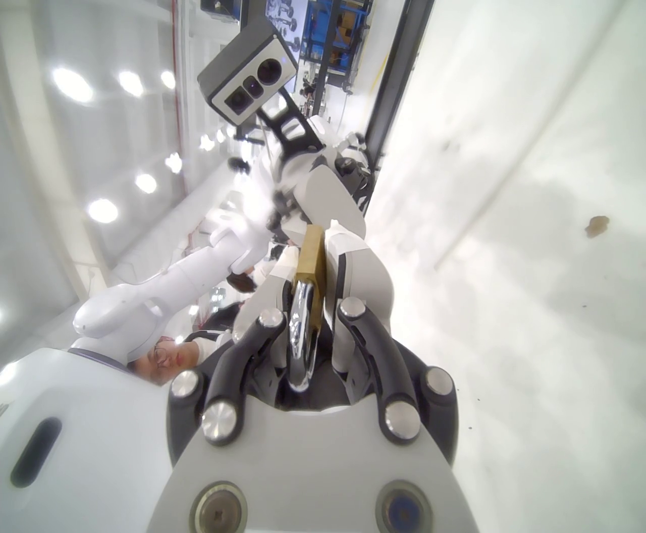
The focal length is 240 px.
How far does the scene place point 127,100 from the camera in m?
3.180

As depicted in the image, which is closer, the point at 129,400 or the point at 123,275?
the point at 129,400

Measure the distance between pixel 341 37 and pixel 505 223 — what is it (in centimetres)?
410.6

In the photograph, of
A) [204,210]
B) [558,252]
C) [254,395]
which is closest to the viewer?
[254,395]

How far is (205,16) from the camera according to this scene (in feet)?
12.220

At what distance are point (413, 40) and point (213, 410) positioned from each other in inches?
62.01

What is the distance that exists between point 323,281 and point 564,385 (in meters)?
0.164

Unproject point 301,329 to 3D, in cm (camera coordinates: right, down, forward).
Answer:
(-0.7, 2.7, 8.7)

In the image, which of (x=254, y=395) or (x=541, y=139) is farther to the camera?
(x=541, y=139)

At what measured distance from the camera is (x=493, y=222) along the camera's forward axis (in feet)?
0.695

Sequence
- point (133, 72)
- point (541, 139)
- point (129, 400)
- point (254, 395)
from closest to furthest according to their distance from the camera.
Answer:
point (254, 395) < point (541, 139) < point (129, 400) < point (133, 72)

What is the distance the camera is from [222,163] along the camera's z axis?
5.662 metres

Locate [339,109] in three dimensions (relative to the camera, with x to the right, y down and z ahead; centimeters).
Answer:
(27.9, -215.3, 358.4)

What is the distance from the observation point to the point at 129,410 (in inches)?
11.10

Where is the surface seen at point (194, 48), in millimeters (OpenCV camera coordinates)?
(-2172, -3542, 3965)

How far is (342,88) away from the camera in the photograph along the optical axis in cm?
331.4

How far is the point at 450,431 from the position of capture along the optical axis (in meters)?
0.060

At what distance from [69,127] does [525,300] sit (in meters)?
4.029

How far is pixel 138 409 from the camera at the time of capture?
0.945 ft

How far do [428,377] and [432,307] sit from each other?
0.231 metres

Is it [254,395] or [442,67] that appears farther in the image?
[442,67]

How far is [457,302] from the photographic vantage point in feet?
0.790

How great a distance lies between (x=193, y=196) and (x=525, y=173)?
5.690 metres
